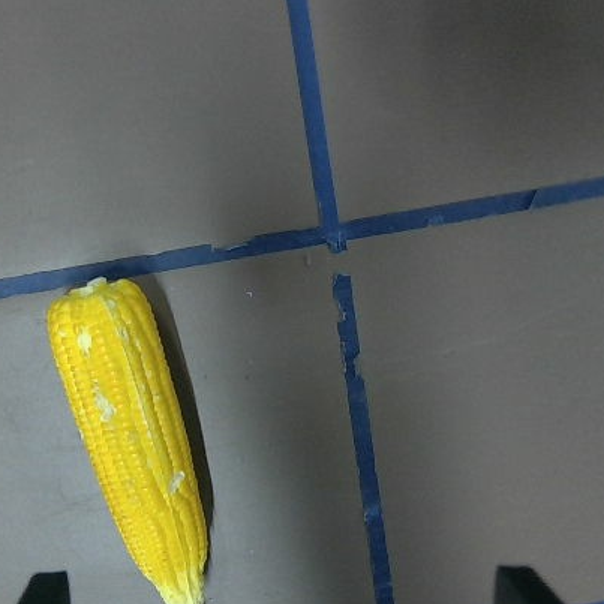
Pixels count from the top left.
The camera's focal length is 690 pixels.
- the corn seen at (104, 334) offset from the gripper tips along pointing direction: 16.4 centimetres
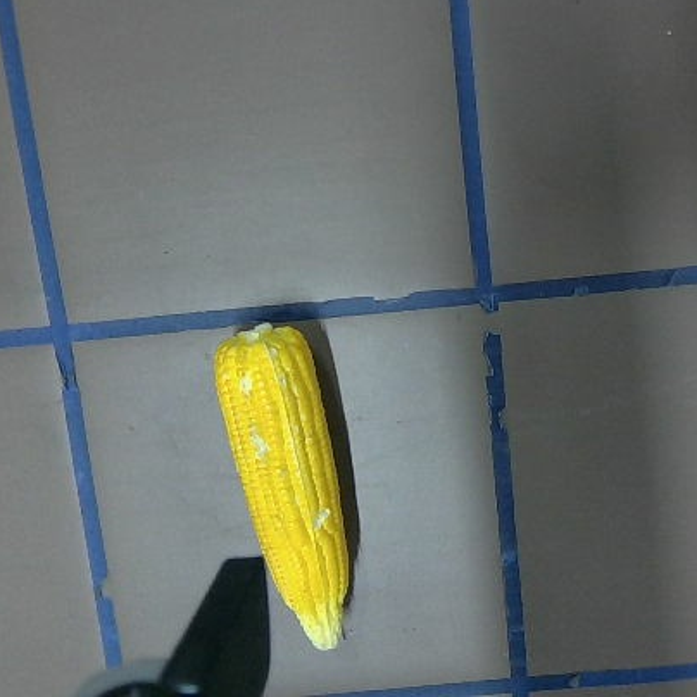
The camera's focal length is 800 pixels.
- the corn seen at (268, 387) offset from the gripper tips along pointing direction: 24.4 centimetres
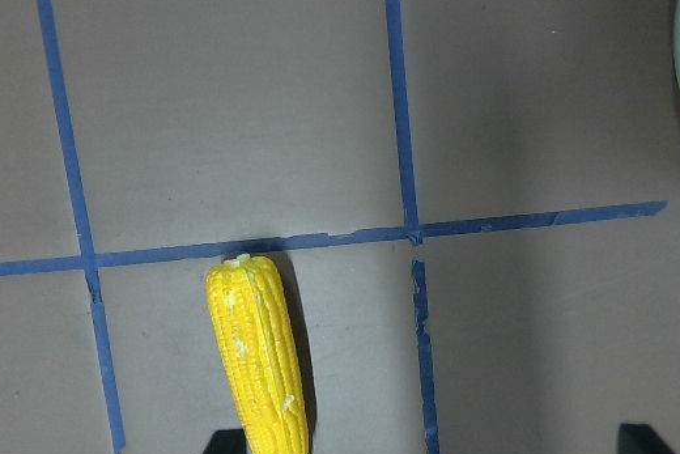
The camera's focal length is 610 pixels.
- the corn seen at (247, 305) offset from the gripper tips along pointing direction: 24.1 centimetres
